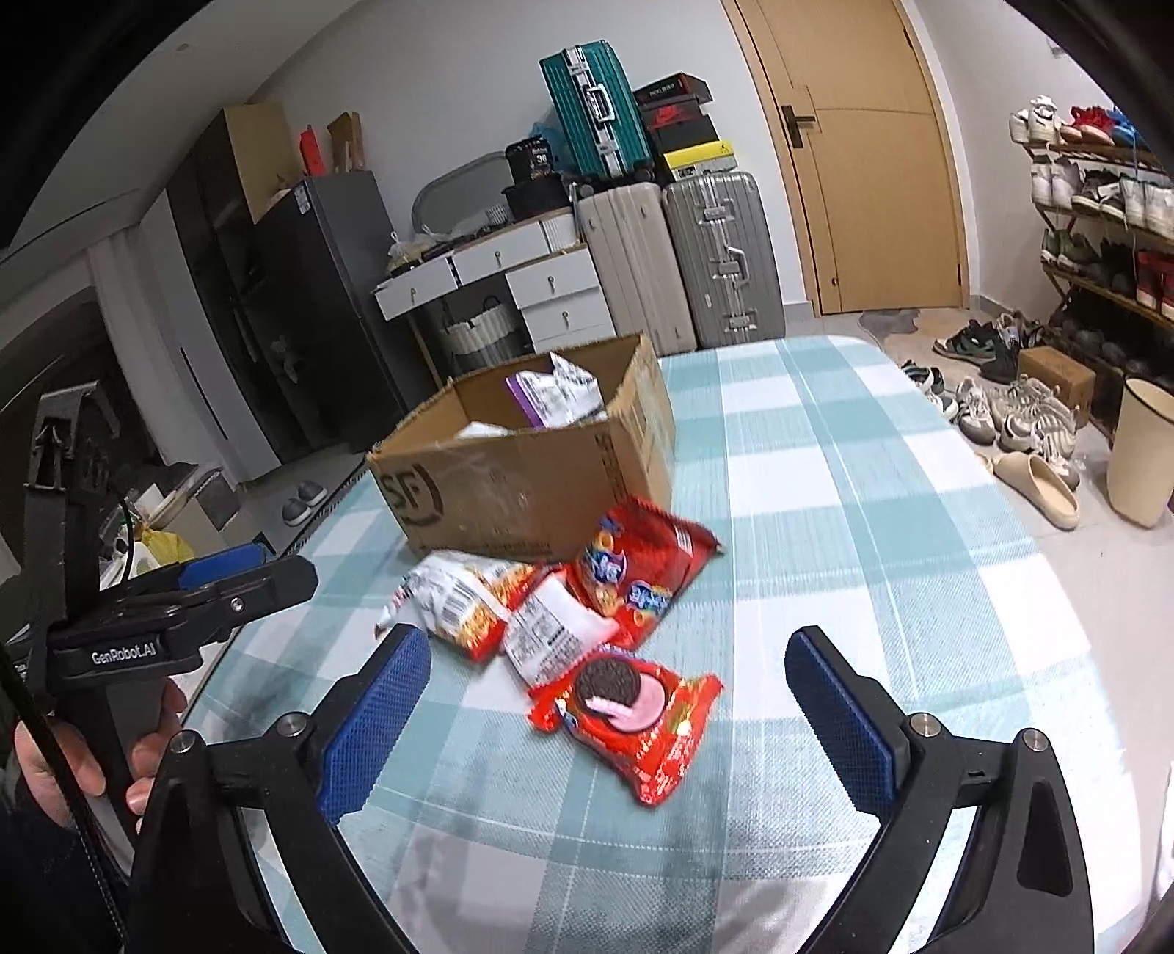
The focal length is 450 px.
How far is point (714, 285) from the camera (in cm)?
156.9
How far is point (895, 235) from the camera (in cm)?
172.5
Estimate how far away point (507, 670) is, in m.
0.25
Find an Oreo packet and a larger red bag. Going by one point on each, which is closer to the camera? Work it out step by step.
Oreo packet: at (632, 716), depth ≈ 18.1 cm
Larger red bag: at (639, 569), depth ≈ 23.8 cm
Depths: 18.1 < 23.8
Answer: Oreo packet
